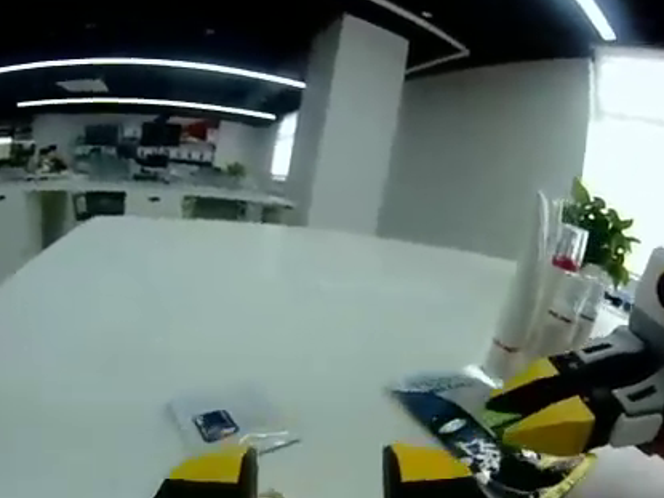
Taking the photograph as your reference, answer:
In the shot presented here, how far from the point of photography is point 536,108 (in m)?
2.28

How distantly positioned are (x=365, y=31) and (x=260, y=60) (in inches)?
68.25

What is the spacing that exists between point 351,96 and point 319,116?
0.33 metres

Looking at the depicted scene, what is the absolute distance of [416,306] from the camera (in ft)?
1.53

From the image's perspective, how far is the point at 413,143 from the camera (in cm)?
347.0

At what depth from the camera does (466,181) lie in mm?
2886

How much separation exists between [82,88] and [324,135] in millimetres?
3784

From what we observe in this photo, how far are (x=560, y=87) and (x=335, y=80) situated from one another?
1.90 meters

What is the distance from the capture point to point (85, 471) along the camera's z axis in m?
0.10

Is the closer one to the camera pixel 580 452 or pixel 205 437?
pixel 580 452

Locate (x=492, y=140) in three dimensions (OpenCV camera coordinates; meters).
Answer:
(1.402, -0.989, 2.659)

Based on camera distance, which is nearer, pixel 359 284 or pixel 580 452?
pixel 580 452

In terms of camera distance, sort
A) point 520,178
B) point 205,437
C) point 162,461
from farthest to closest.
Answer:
1. point 520,178
2. point 205,437
3. point 162,461

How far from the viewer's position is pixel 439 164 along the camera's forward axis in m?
3.16

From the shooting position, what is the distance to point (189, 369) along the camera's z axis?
20.4cm

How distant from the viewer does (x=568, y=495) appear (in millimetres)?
130

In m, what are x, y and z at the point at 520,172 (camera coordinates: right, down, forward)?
(1.532, -0.665, 2.424)

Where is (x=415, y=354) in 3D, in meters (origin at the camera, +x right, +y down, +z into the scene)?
(0.080, 0.099, 0.306)

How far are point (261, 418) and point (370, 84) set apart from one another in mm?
3084

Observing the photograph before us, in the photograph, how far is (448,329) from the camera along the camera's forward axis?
0.40 m

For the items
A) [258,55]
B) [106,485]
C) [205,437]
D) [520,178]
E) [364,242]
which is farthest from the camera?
[258,55]

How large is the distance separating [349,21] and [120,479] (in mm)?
3283
